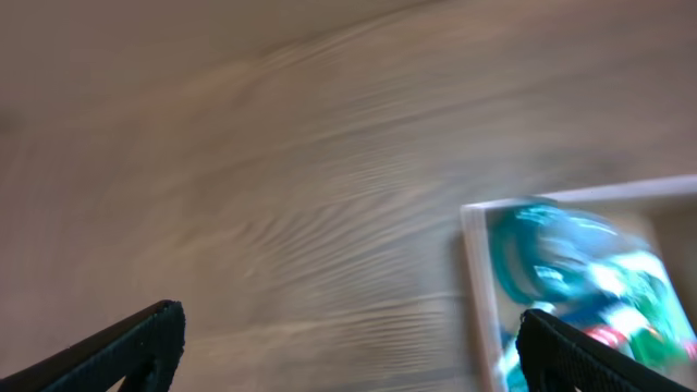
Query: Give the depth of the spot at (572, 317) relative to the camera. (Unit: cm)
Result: Roughly 30.9 cm from the viewpoint.
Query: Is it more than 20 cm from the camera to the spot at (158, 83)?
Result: yes
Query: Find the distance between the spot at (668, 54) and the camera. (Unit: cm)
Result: Roughly 40.3 cm.
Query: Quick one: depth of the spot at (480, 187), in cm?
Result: It's about 39.9 cm away.
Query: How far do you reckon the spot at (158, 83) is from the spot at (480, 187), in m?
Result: Estimated: 0.489 m.
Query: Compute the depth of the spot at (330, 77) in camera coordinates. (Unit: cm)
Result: Roughly 48.0 cm.
